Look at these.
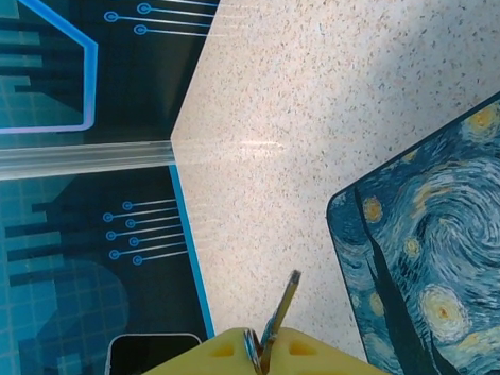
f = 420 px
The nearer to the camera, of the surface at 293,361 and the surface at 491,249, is the surface at 293,361.
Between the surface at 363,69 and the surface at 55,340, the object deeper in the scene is the surface at 55,340.
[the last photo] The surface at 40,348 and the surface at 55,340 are 25 mm apart.
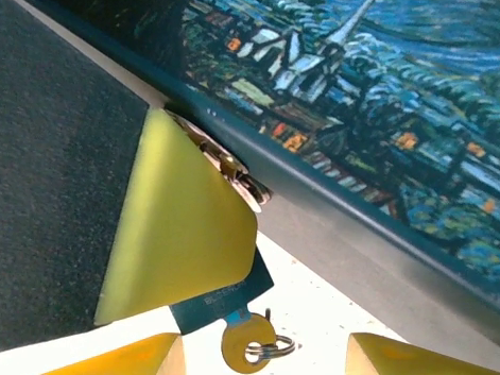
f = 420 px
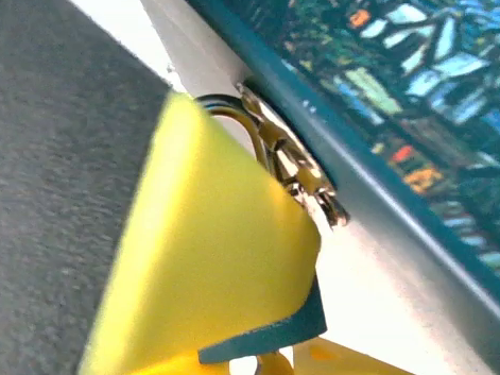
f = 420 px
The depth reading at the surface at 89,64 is 47 mm.
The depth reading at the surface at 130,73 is 47 mm.
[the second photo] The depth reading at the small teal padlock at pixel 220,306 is 92 mm.
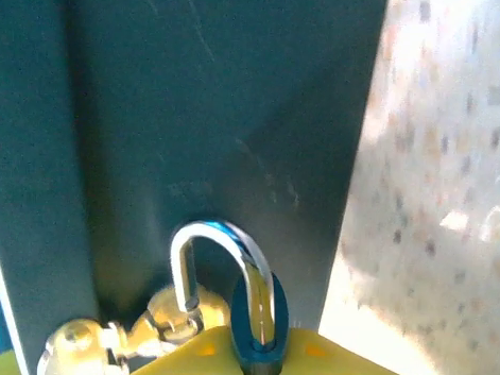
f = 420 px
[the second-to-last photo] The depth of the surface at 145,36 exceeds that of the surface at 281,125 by 140 mm.
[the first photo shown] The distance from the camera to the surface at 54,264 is 720 mm.
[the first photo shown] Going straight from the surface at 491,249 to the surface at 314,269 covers 252 mm.
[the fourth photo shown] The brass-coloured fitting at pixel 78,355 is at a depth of 84 mm.
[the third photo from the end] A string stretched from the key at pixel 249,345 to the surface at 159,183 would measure 52 mm.
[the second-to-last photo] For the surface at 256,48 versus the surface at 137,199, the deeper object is the surface at 256,48.
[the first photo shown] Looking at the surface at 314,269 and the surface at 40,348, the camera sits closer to the surface at 314,269.
